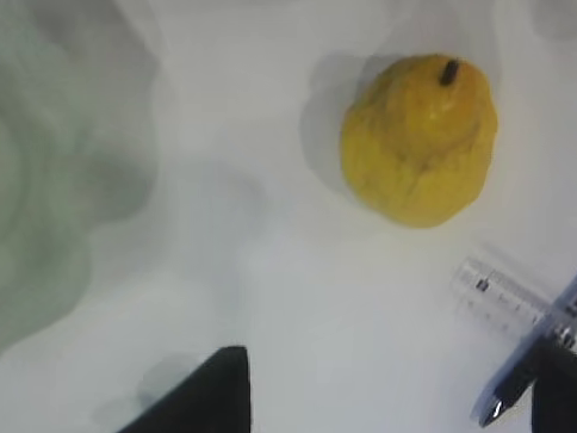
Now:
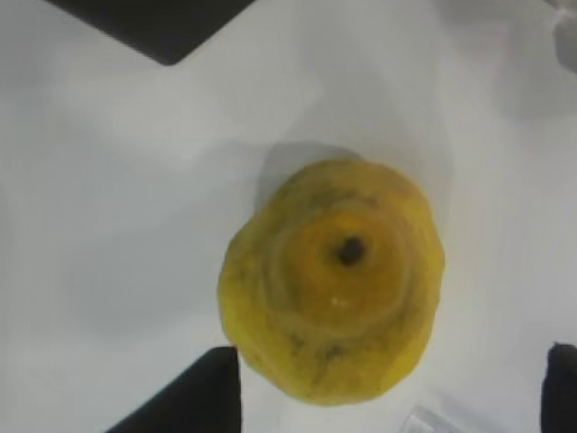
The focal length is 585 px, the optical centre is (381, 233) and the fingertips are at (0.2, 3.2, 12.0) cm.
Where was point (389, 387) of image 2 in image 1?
[456, 211]
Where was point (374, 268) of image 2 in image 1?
[461, 89]
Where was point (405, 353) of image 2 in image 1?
[469, 182]
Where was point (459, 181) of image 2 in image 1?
[506, 83]
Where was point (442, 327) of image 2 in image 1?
[491, 190]
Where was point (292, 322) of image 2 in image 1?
[399, 139]
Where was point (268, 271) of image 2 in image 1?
[386, 105]
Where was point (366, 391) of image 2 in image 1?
[441, 208]
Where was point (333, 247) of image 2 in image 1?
[435, 74]
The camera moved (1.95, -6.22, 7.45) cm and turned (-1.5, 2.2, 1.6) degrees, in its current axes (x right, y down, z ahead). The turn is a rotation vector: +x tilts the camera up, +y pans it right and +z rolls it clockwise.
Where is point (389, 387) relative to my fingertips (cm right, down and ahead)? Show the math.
Match in image 1: (456, 211)
Lens distortion: small
Without the rotation = (456, 211) rotated by (1.5, -2.2, -1.6) degrees = (433, 194)
Parallax in y = 194 - 387 = -193 px
Pixels from centre = 194 - 233 = -39 px
Depth = (focal length · move down - pixels from centre · move ahead) / parallax = (585 · (-6.22) - (-39) · 7.45) / (-193) = (-3638.7 - (-290.55)) / (-193) = -3348.15 / (-193) = 17.3 cm
Right of the camera = (x - centre x) · depth / focal length = (389 - 381) · 17.3 / 585 = 0.2 cm
Down from the camera = (y - centre y) · depth / focal length = (387 - 233) · 17.3 / 585 = 4.6 cm
Offset = (right, down, depth) - fingertips = (0.2, 4.6, 17.3) - (0.2, 3.2, 12.0) = (0.0, 1.4, 5.3) cm
Between the fingers? no
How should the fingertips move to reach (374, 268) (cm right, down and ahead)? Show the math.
Match in image 1: (461, 89)
Lens distortion: small
Without the rotation = (461, 89) rotated by (1.5, -2.2, -1.6) degrees = (434, 71)
Parallax in y = 71 - 268 = -197 px
Pixels from centre = 71 - 233 = -162 px
Depth = (focal length · move down - pixels from centre · move ahead) / parallax = (585 · (-6.22) - (-162) · 7.45) / (-197) = (-3638.7 - (-1206.9)) / (-197) = -2431.8 / (-197) = 12.3 cm
Right of the camera = (x - centre x) · depth / focal length = (374 - 381) · 12.3 / 585 = -0.1 cm
Down from the camera = (y - centre y) · depth / focal length = (268 - 233) · 12.3 / 585 = 0.7 cm
Offset = (right, down, depth) - fingertips = (-0.1, 0.7, 12.3) - (0.2, 3.2, 12.0) = (-0.3, -2.5, 0.3) cm
Between the fingers? no
